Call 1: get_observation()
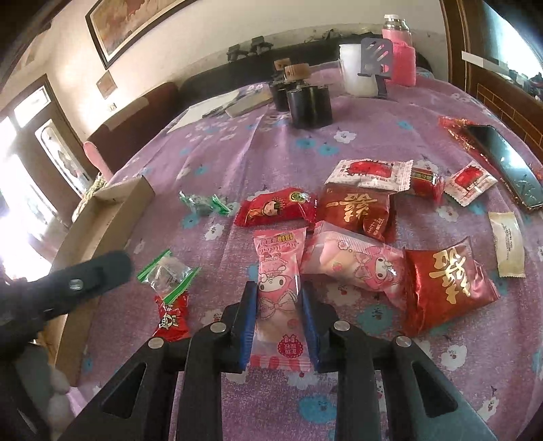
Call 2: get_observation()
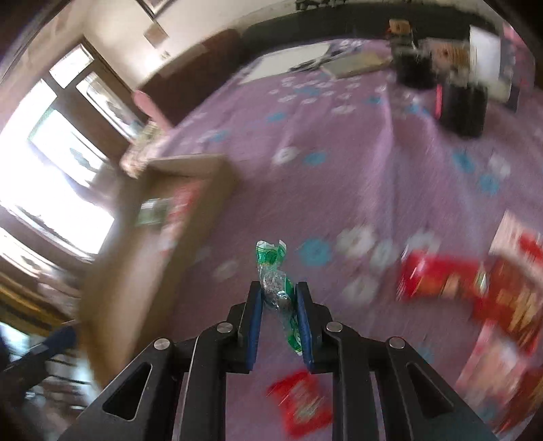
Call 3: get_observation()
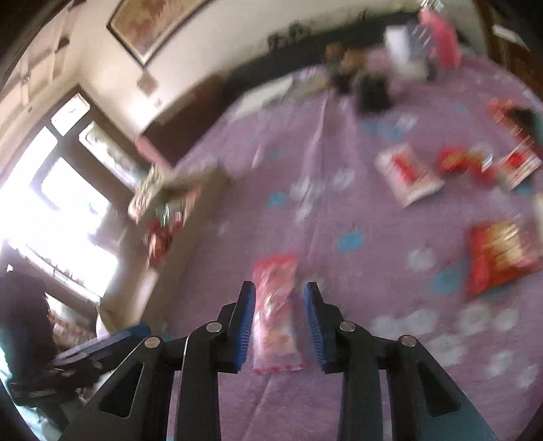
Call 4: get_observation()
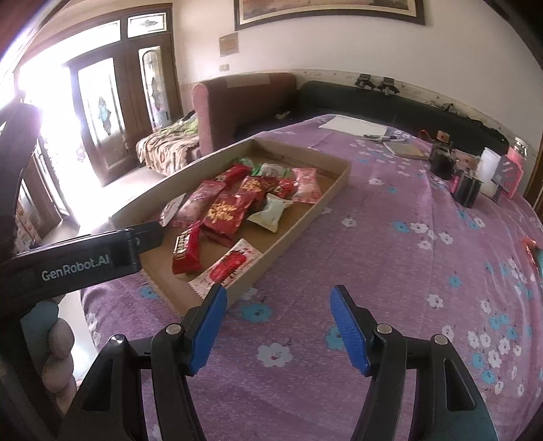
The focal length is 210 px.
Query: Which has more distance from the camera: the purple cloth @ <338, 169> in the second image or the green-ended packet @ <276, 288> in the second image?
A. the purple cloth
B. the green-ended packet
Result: A
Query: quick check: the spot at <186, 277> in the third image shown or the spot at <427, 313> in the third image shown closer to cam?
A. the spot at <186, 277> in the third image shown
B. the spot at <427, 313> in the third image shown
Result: B
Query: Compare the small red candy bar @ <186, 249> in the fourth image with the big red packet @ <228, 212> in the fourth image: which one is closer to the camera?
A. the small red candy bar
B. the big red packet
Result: A
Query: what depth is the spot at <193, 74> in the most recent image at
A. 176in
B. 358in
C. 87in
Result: C
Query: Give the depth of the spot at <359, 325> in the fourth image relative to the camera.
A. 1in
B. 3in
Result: B
